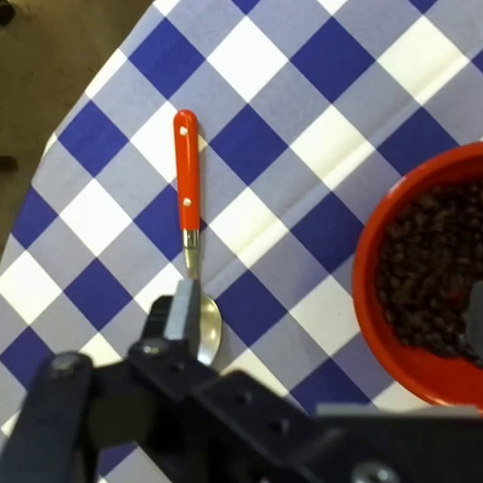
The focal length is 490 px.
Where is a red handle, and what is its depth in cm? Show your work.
Location: (184, 119)
Endpoints: (185, 110), (189, 229)
Apparent size = √((189 − 185)² + (229 − 110)²) = 119 px
Physical size ≈ 8.5 cm
Depth = focal length × physical size / apparent size = 490 × 8.5 / 119 = 35.0 cm
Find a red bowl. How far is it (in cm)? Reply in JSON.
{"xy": [446, 381], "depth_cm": 32.6}
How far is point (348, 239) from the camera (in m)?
0.34
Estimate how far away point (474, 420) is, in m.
0.10
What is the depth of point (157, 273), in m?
0.37
